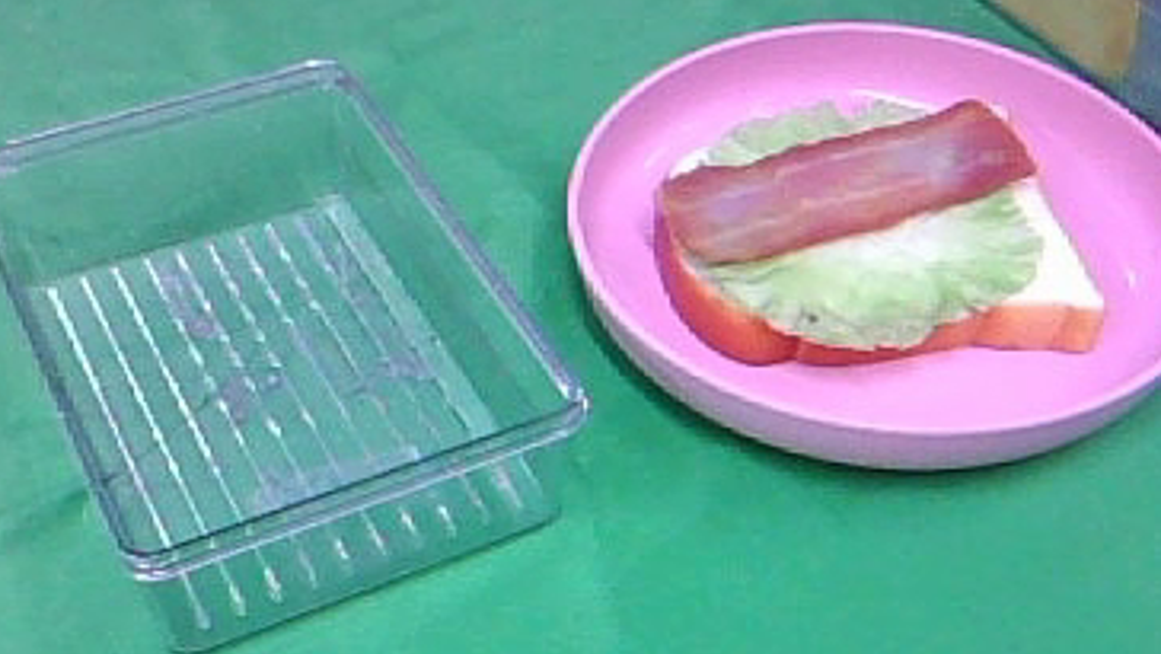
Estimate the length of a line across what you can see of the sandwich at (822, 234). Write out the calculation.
Actual span ≈ 13.3 cm
Edge pixels: (655, 246), (1056, 219)
Apparent span = √((1056 − 655)² + (246 − 219)²) = 402 px
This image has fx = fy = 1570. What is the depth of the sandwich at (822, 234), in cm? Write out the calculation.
Distance = focal length × actual span ÷ apparent span = 1570 × 13.3 ÷ 402 = 51.9 cm
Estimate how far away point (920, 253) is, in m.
0.512
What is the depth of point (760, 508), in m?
0.475
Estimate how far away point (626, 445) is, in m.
0.492
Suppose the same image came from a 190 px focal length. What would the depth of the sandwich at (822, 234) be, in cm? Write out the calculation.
Distance = focal length × actual span ÷ apparent span = 190 × 13.3 ÷ 402 = 6.3 cm
